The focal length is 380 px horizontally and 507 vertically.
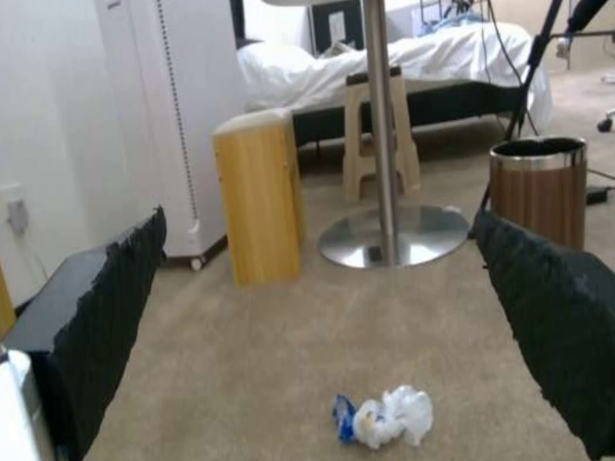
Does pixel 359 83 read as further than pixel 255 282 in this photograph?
Yes

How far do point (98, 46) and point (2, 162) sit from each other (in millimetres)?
675

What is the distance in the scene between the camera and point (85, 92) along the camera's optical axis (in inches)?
69.21

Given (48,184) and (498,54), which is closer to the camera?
(48,184)

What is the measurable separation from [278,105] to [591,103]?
2536mm

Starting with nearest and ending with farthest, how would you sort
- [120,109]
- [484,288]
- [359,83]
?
[484,288] < [120,109] < [359,83]

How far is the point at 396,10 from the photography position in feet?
16.271

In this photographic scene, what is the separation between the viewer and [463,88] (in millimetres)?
2300

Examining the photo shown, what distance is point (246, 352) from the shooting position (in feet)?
3.321

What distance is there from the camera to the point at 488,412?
0.723 m

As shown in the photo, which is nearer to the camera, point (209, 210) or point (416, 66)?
point (209, 210)

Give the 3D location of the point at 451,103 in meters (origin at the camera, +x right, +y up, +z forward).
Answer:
(0.883, 0.591, 2.343)

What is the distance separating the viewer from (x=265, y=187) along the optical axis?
1289mm

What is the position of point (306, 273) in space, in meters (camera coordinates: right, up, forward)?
(-0.004, -0.113, 1.358)

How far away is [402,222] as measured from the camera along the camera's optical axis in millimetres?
1559

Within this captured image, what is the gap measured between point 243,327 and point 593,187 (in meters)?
1.414

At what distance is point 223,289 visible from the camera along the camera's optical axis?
1367 mm

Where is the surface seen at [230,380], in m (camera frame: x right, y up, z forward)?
(-0.189, -0.274, 0.921)

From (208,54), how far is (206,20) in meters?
0.108

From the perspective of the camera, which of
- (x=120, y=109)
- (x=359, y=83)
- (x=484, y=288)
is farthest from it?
(x=359, y=83)

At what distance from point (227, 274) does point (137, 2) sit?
827 mm

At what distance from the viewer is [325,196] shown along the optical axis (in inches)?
86.04

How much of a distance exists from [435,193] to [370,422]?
1388mm
